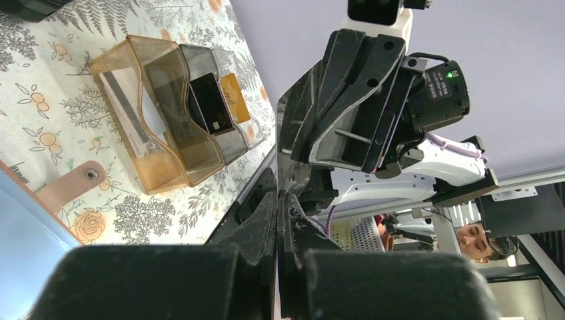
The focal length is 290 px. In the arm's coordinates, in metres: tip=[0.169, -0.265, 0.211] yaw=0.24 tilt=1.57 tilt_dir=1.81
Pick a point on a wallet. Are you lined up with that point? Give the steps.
Wallet: pixel (38, 239)
Spot straight below the gripper: (54, 256)
Gap right in the picture ≈ -0.016 m
Gap up in the picture ≈ 0.007 m
Picture right, in the arm's axes = (cos(yaw), sin(yaw)) = (cos(0.24), sin(0.24)) = (0.971, 0.238)
Picture up, in the arm's axes = (-sin(yaw), cos(yaw)) = (-0.238, 0.971)
Move = gap right × picture right + gap up × picture up = -0.016 × (0.971, 0.238) + 0.007 × (-0.238, 0.971) = (-0.017, 0.003) m
Target = tip + move = (0.169, -0.265) + (-0.017, 0.003) = (0.152, -0.262) m
Distance to move = √((-0.017)² + 0.003²) = 0.017 m
Lined up (within 0.02 m)? 0.017 < 0.02, so yes
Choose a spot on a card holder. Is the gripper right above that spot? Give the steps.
Card holder: pixel (140, 70)
Spot straight below the gripper: (54, 256)
Gap right in the picture ≈ -0.035 m (as if seen from straight overhead; perspective puts the point's pixel right of the landing spot)
Gap up in the picture ≈ 0.162 m
Picture right, in the arm's axes = (cos(yaw), sin(yaw)) = (cos(0.24), sin(0.24)) = (0.971, 0.238)
Picture up, in the arm's axes = (-sin(yaw), cos(yaw)) = (-0.238, 0.971)
Move = gap right × picture right + gap up × picture up = -0.035 × (0.971, 0.238) + 0.162 × (-0.238, 0.971) = (-0.073, 0.149) m
Target = tip + move = (0.169, -0.265) + (-0.073, 0.149) = (0.096, -0.116) m
Distance to move = √((-0.073)² + 0.149²) = 0.166 m
Lined up (within 0.02 m)? 0.166 ≥ 0.02, so no
